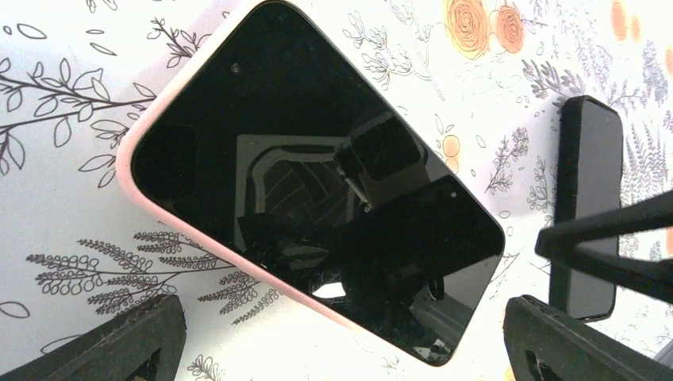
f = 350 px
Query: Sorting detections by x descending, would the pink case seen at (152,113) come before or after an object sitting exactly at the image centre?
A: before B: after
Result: B
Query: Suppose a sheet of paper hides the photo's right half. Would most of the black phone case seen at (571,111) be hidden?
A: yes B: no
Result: A
